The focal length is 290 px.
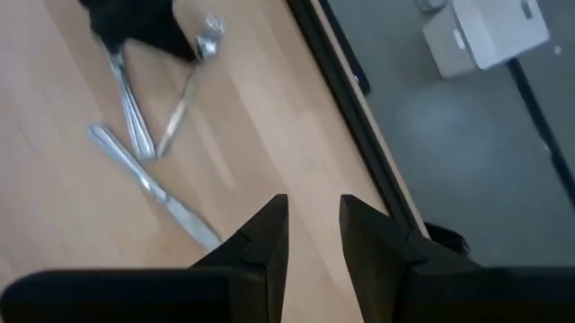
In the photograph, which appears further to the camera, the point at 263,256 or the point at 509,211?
the point at 509,211

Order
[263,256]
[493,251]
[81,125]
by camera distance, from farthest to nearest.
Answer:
[493,251] > [81,125] > [263,256]

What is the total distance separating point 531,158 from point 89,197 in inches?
72.18

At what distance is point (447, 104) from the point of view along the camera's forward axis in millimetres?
1366

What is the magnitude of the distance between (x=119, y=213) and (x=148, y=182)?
0.144 feet

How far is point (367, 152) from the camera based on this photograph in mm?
348

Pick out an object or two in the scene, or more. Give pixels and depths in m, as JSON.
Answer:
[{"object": "knife", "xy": [154, 194], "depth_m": 0.314}]

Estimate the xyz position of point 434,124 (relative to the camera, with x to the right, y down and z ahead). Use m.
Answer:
(0.691, -0.174, 1.349)

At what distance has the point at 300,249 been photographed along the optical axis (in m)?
0.34

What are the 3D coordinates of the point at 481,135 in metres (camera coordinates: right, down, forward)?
(0.942, -0.124, 1.395)

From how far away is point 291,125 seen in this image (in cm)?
34.5

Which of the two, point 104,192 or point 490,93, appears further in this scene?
point 490,93

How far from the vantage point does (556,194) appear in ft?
4.80

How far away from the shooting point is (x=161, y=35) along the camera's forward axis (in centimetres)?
25.9

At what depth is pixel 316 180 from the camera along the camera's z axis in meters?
0.35

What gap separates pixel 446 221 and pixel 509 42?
805mm

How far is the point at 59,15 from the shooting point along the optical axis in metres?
0.30

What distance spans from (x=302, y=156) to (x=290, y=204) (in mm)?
57
